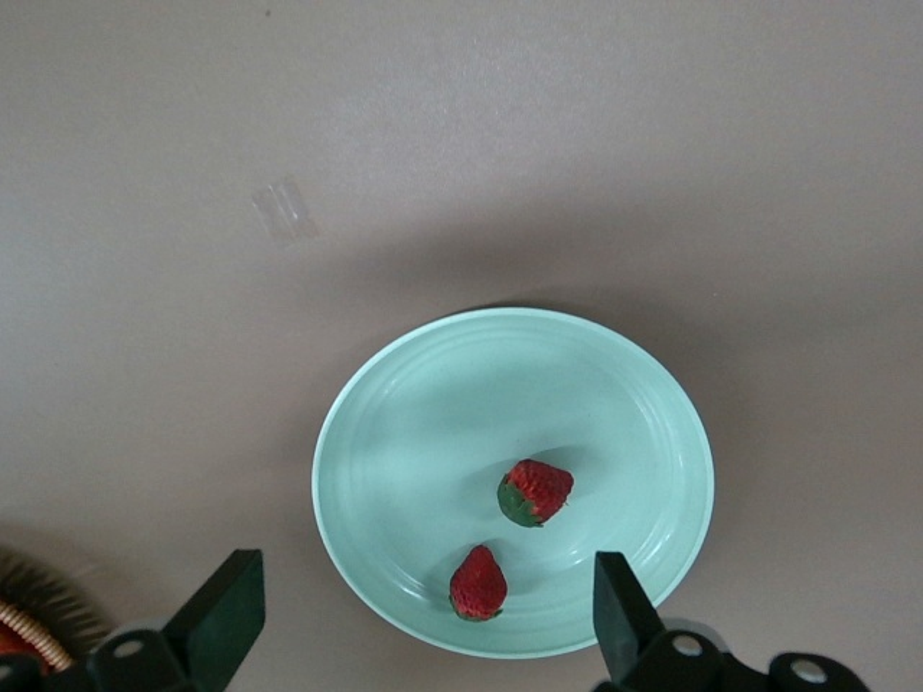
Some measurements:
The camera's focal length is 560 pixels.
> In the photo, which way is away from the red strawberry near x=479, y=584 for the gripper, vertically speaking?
Up.
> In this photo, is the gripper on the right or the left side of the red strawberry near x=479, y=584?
Left.
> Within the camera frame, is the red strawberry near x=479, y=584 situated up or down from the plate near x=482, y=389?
Down.
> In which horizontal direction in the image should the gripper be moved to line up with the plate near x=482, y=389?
Right.
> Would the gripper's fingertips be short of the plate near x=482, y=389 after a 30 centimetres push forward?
Nope.
